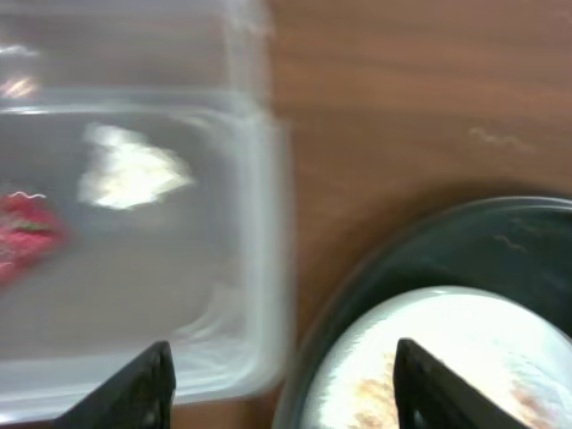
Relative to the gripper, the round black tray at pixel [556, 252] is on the right.
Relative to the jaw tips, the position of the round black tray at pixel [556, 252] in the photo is higher.
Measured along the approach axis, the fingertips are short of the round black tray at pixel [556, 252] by 0.163 meters.
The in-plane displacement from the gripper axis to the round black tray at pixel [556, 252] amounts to 0.186 meters to the right and 0.066 meters down.
